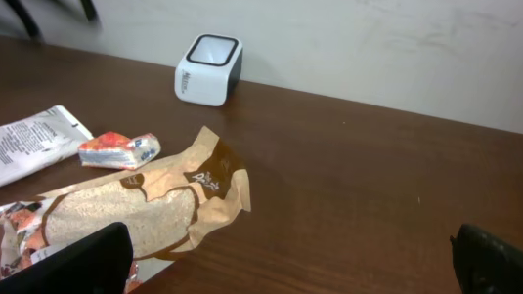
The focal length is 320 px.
**Question:** What distance along the pointing axis separates the jaws from the white Pantene tube at pixel (33, 142)?
**Answer:** 23.5 centimeters

**Question:** Which direction, left or right, aligns the end effector with the white Pantene tube at pixel (33, 142)?
**Answer:** Left

